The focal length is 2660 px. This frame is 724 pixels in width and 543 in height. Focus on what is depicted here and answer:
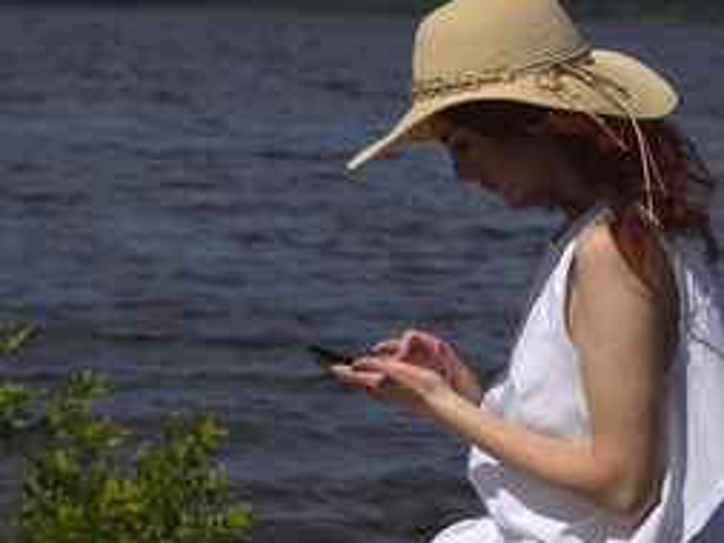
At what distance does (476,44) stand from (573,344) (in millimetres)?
595

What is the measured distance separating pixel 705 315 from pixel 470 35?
0.69 m

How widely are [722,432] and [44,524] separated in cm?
178

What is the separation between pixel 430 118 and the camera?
507 cm

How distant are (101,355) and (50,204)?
11346 mm

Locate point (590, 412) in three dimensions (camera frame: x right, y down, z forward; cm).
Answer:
(42, 26, 487)

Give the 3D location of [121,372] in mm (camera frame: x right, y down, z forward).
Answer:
(-1452, 614, 16043)

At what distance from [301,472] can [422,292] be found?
7.93 metres

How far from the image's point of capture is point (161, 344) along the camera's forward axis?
1732 cm

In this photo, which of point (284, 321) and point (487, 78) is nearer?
point (487, 78)

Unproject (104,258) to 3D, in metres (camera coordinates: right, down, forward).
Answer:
(-2.20, -0.11, 22.71)

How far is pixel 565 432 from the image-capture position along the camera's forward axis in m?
4.99

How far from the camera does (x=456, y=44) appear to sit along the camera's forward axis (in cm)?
505

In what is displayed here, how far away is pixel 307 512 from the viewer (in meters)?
11.8

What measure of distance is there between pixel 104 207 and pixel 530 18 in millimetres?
22744

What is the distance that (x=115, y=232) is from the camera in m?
24.8

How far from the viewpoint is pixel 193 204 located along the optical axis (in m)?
28.4

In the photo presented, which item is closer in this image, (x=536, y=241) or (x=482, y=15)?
(x=482, y=15)

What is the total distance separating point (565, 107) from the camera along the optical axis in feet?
16.2

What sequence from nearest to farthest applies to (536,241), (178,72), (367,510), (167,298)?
(367,510)
(167,298)
(536,241)
(178,72)

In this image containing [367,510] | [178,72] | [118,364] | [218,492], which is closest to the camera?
[218,492]

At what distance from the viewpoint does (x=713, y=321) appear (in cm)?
499

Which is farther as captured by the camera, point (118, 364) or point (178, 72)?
point (178, 72)
